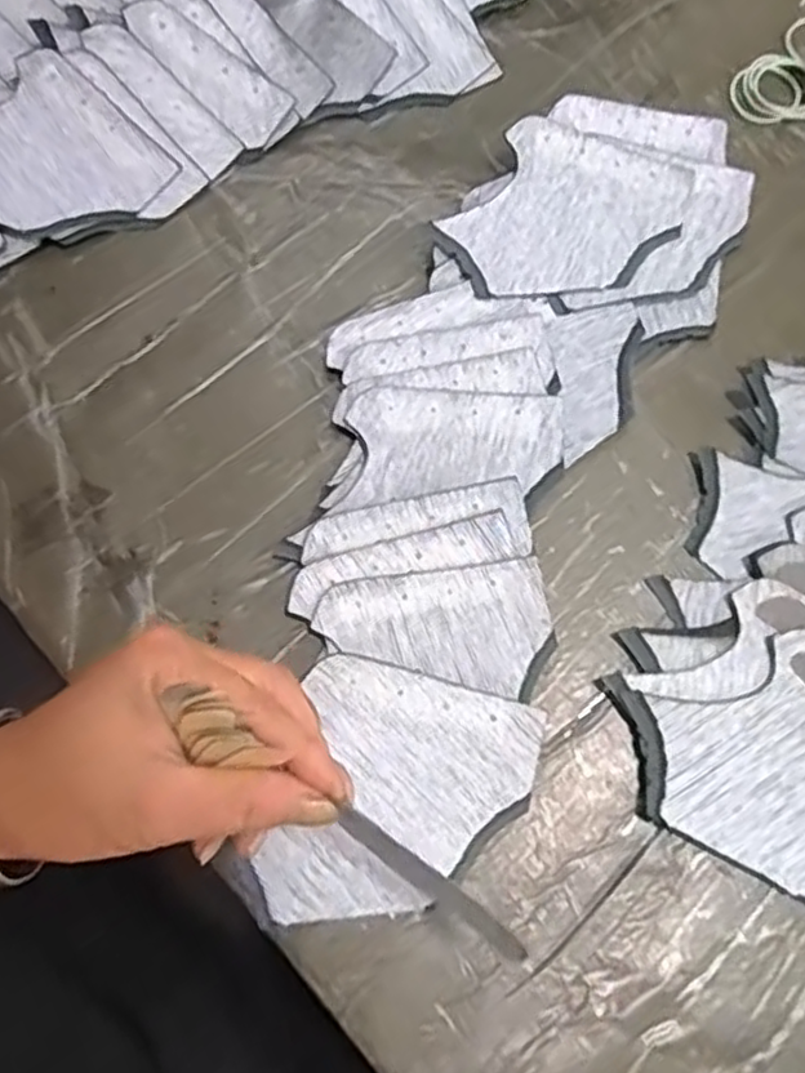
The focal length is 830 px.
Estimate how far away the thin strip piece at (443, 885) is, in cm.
28.2
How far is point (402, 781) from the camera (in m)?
0.339
